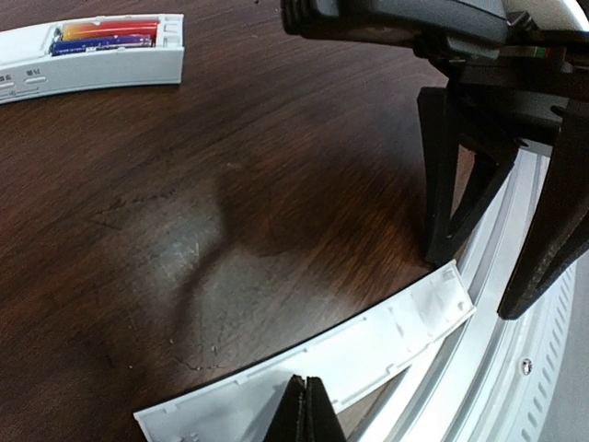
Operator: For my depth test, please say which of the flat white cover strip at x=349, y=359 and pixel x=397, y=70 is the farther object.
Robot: Pixel x=397, y=70 is more distant.
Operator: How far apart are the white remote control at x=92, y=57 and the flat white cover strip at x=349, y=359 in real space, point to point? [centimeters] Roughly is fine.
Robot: 15 cm
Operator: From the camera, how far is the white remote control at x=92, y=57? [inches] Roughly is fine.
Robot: Roughly 3 in from the viewpoint.
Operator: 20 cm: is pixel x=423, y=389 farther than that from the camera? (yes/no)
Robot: no
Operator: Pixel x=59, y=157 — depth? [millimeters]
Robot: It's roughly 92 mm from the lens.
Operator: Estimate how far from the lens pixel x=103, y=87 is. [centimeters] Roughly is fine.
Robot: It's about 11 cm away.
